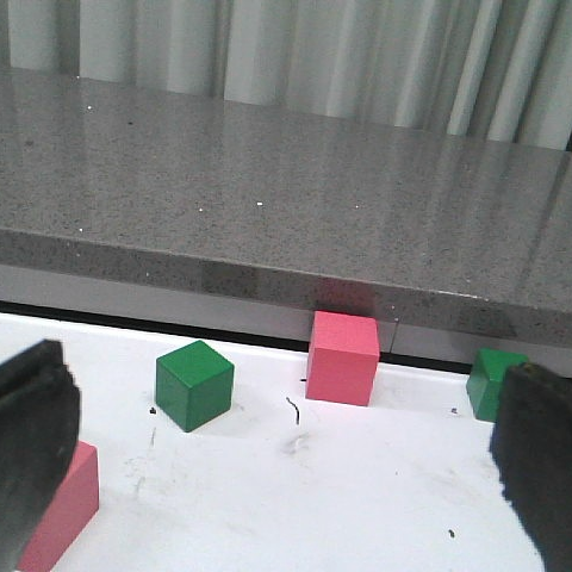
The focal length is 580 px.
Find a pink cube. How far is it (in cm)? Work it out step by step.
Position in the image: (342, 362)
Edges: (337, 402), (349, 316)
Apparent size = √((349 - 337)² + (402 - 316)²) = 87 px
True size ≈ 8.1 cm
Depth = focal length × true size / apparent size = 580 × 8.1 / 87 = 54.0 cm
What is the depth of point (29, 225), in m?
0.571
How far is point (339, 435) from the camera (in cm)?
51.0
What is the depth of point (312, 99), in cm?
114.4
